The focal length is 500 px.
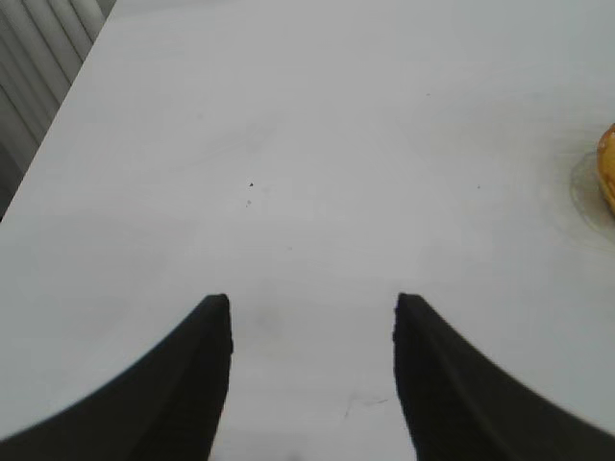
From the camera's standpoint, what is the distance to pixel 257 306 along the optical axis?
0.263 metres

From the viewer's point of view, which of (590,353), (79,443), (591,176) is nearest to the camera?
(79,443)

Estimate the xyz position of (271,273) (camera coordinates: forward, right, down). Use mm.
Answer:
(274, -23, 31)

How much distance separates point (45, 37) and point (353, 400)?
21.49 inches

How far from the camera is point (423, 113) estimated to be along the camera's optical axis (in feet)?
1.133

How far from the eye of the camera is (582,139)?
1.054 ft

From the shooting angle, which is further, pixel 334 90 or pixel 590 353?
pixel 334 90

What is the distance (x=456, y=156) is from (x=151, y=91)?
21.8 cm

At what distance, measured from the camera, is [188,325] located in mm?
102

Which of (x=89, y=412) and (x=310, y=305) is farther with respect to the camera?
(x=310, y=305)

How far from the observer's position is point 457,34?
39.9 cm

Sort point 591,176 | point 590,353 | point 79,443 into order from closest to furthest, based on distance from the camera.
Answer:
point 79,443 → point 590,353 → point 591,176

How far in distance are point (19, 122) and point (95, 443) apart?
2.259 ft

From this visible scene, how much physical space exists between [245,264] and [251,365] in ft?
0.187

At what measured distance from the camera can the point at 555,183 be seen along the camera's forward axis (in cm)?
30.1

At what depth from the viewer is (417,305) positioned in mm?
112

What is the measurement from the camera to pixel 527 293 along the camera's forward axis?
0.861 feet

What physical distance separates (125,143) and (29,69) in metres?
0.360

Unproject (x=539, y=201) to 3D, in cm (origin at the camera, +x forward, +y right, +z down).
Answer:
(29.5, 13.4, -1.0)

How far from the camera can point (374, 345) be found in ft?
0.822

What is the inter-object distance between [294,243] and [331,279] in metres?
0.031

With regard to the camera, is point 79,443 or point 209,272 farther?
point 209,272

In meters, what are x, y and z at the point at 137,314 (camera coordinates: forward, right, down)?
(0.260, -0.092, 0.051)
